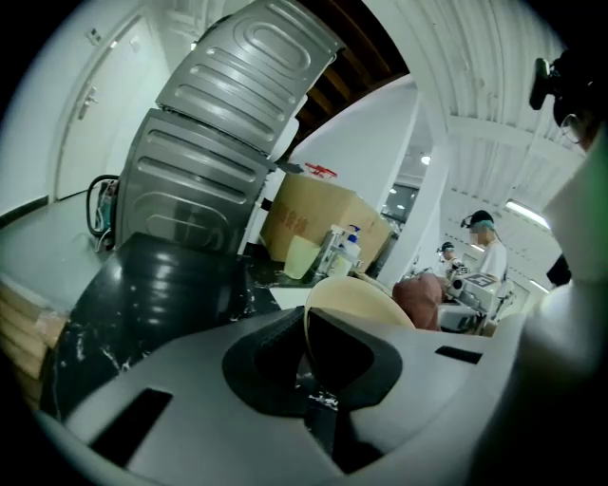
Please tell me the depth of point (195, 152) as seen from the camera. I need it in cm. Somewhere near 36.8 cm.
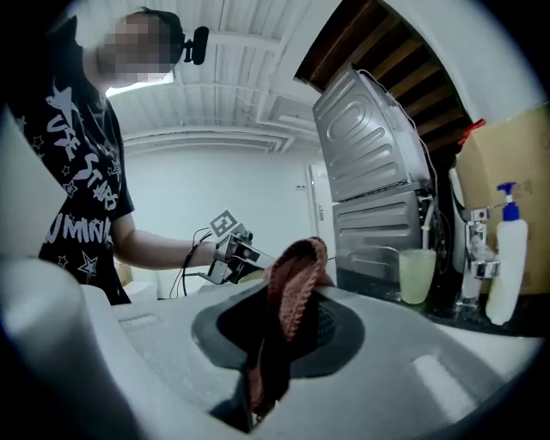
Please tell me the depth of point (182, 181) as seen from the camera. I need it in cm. Somewhere near 176.6 cm.
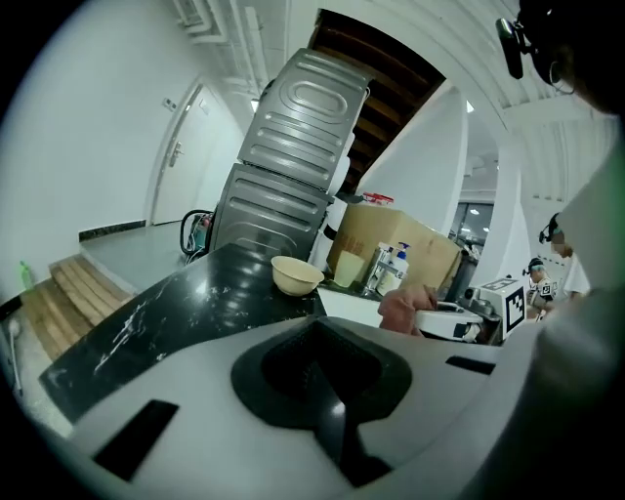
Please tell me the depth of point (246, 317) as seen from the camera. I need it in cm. Somewhere near 18.8 cm.
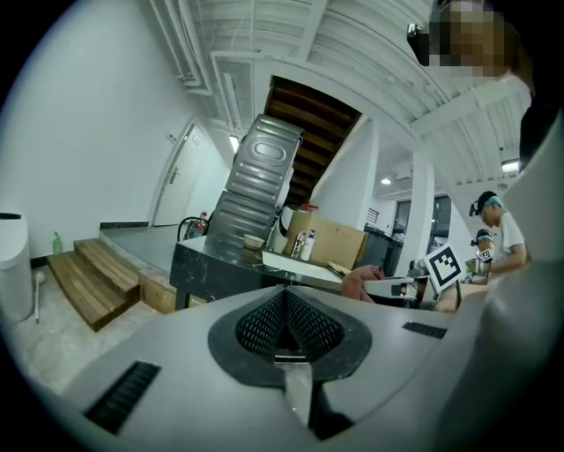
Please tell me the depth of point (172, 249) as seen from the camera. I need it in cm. Somewhere near 144.8 cm.
